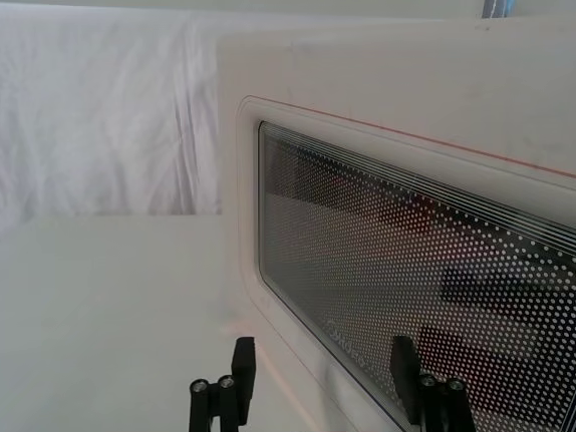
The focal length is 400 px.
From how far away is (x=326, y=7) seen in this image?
0.84m

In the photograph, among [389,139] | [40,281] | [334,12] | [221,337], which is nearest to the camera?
[389,139]

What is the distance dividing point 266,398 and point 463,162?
0.23 meters

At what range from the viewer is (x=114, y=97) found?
0.63 metres

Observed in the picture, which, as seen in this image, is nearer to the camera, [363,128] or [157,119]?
[363,128]

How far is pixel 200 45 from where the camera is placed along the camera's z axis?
0.61 m

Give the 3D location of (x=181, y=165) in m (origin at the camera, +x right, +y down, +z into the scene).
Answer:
(-0.178, -0.084, 0.670)

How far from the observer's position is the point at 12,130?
24.80 inches

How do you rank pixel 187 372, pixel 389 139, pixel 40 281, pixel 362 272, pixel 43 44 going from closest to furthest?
pixel 389 139
pixel 362 272
pixel 187 372
pixel 40 281
pixel 43 44

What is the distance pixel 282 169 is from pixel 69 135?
52.4 cm

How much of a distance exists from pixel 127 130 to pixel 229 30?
0.23 metres

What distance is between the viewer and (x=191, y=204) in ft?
2.27

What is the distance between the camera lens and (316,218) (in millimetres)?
233

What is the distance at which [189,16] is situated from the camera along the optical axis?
1.977ft

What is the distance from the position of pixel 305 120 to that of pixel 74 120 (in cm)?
55.1

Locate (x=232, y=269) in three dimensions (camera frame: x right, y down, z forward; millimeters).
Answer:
(-50, 48, 358)

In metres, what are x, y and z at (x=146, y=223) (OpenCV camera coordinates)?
(-0.212, 0.011, 0.602)

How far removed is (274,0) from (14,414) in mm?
822

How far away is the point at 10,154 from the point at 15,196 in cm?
7.0

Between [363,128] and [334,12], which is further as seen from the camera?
[334,12]

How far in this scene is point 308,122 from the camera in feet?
0.69

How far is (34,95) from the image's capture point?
61.5cm

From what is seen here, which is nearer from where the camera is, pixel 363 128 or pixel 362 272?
pixel 363 128
